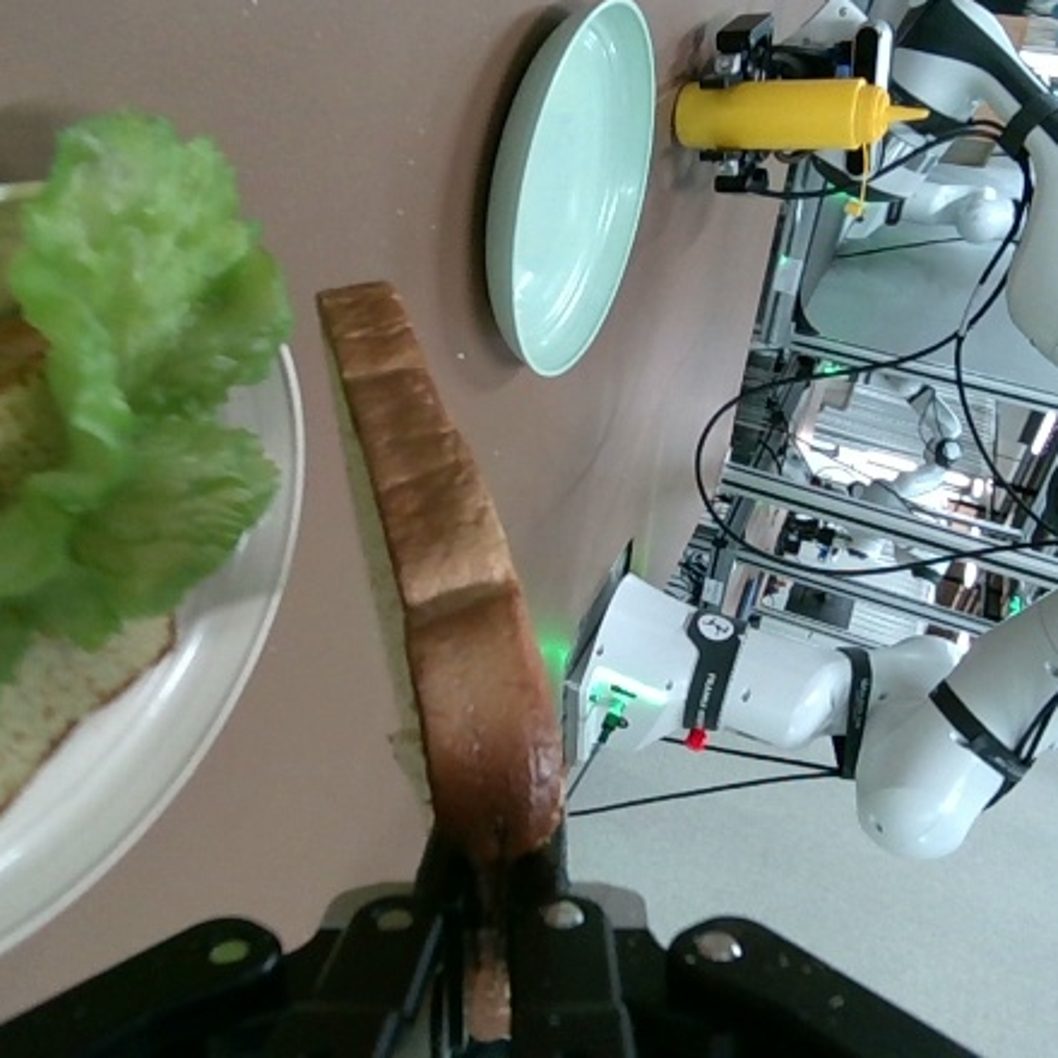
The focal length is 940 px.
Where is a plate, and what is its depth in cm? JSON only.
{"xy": [575, 155], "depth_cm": 53.8}
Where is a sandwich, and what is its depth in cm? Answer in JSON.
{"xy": [8, 503], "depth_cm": 20.3}
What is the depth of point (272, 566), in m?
0.324
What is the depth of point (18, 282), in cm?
18.7
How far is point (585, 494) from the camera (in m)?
0.805
